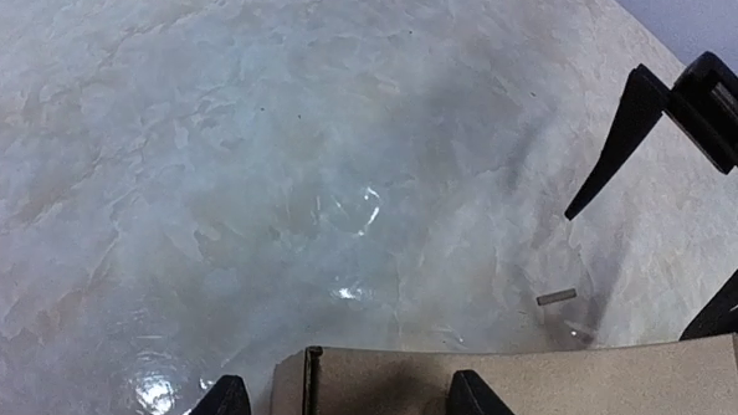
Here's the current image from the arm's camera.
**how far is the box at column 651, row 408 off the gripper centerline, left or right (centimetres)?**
9.3 centimetres to the right

